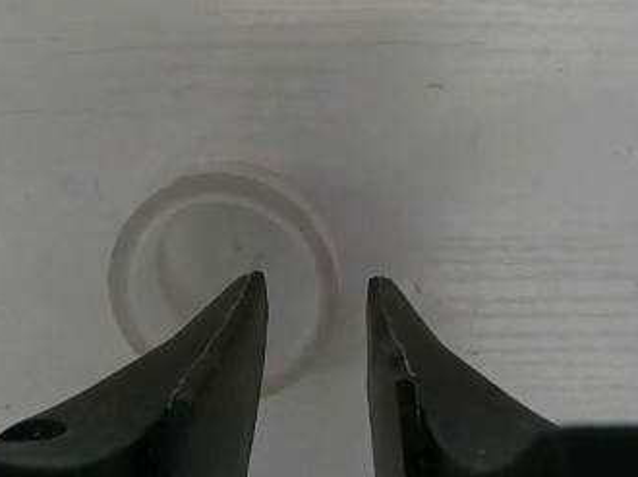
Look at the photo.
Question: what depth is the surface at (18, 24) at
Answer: 171 mm

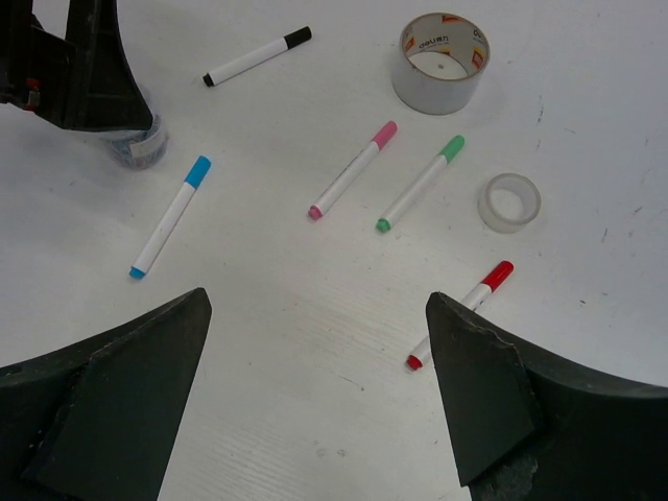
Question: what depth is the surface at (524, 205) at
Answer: 369 mm

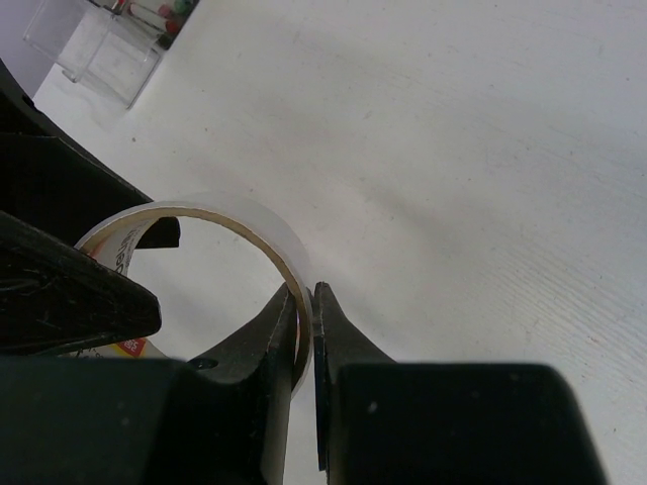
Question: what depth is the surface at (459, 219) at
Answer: 267 mm

